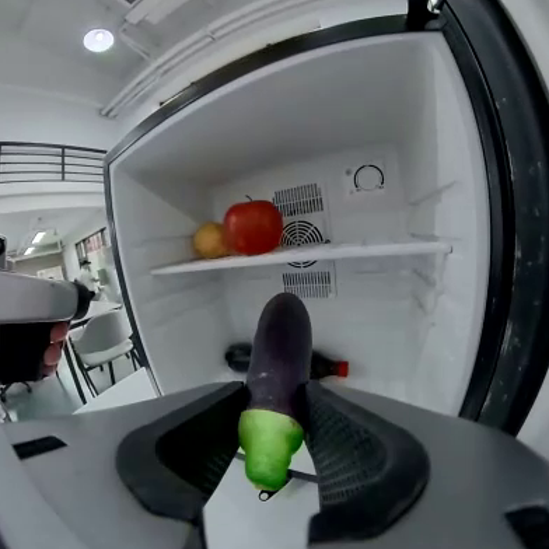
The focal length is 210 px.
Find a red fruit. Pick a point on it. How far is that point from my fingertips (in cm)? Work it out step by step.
Where the fingertips would meet: pixel (262, 376), depth ≈ 10.7 cm
Red fruit: pixel (254, 223), depth ≈ 24.9 cm
Forward = object depth - fingertip depth = 24.9 - 10.7 = 14.2 cm
Right of the fingertips ≈ -1.9 cm
Down from the fingertips ≈ -11.8 cm
Distance = √(forward² + right² + down²) = √(14.2² + (-1.9)² + (-11.8)²) = 18.6 cm
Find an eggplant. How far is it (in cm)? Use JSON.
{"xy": [269, 430], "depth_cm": 8.7}
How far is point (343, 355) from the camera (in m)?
0.37
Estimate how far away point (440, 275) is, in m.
0.17
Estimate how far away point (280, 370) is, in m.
0.11
